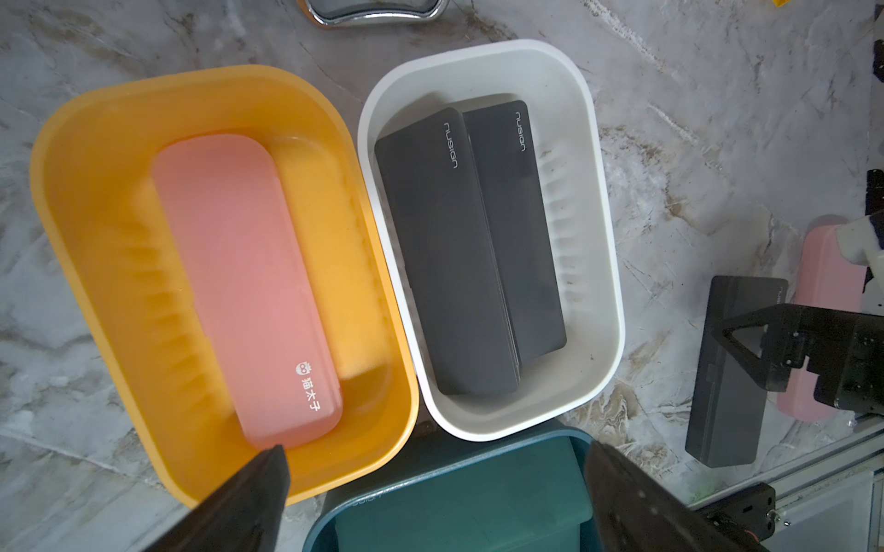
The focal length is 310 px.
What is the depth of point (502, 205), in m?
0.245
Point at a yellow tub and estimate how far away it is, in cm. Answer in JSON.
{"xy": [99, 142], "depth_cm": 17.3}
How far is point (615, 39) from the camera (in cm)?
27.8
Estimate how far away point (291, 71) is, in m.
0.228
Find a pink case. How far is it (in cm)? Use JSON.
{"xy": [216, 179], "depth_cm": 20.8}
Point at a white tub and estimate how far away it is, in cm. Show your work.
Position in the image: (502, 71)
Edge pixels: (454, 50), (551, 417)
Span in pixels = sqrt((551 - 454)^2 + (417 - 50)^2) = 380 px
Actual span: about 24.6 cm
Depth = focal length * actual span / span in pixels = 310 * 24.6 / 380 = 20.1 cm
